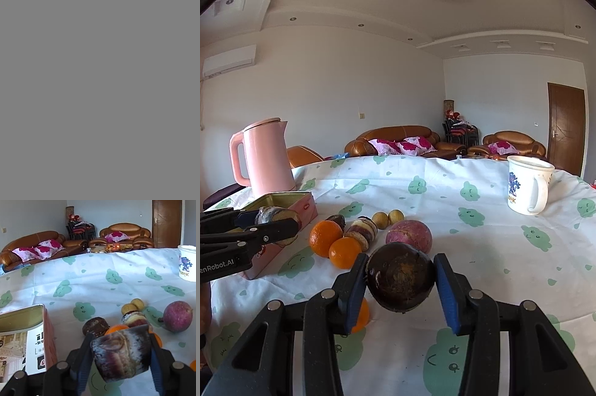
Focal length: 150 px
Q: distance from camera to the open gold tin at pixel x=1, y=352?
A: 0.20 m
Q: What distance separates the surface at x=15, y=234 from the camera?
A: 2.49 m
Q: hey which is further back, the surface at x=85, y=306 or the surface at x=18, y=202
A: the surface at x=18, y=202
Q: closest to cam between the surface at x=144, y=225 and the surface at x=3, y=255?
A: the surface at x=3, y=255
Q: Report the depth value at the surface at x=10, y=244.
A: 2.27 m
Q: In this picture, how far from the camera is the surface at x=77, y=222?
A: 3.85 m
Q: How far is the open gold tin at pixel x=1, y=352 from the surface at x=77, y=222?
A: 4.32 m
